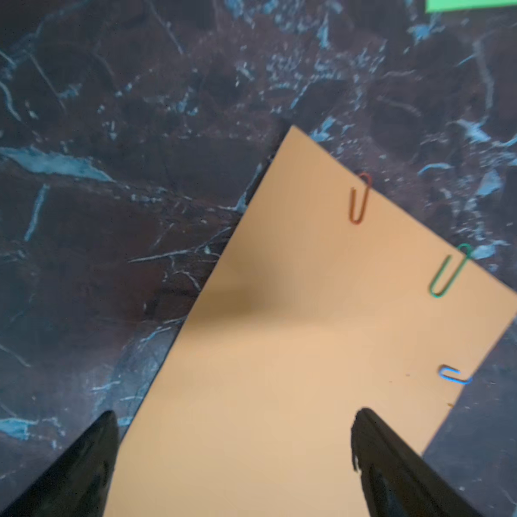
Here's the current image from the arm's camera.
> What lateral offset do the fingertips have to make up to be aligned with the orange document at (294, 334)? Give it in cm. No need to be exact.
3 centimeters right, roughly.
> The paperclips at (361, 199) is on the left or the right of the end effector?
Right, as far as I can tell.
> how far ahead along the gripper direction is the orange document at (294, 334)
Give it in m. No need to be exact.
About 0.04 meters, forward only.
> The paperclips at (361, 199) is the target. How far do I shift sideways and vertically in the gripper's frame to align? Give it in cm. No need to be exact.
Move 6 centimeters right and 5 centimeters up.
